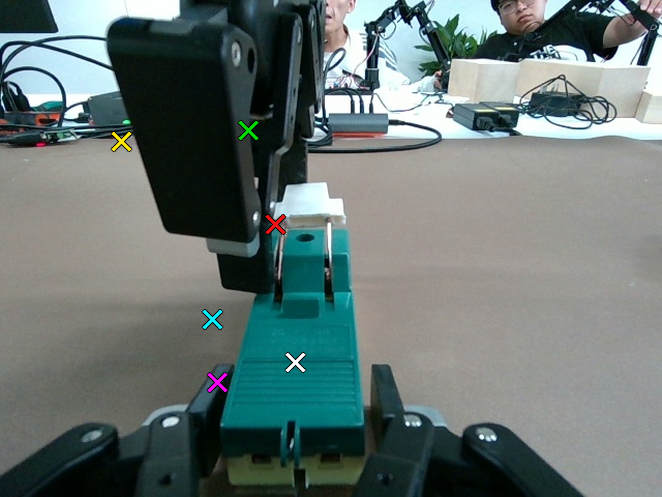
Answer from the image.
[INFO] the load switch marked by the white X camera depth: 14 cm
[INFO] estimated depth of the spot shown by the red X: 19 cm
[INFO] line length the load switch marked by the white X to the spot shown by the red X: 8 cm
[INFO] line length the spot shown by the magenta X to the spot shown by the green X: 9 cm
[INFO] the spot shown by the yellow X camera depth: 58 cm
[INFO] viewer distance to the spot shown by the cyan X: 21 cm
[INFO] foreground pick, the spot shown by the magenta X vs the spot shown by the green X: the spot shown by the green X
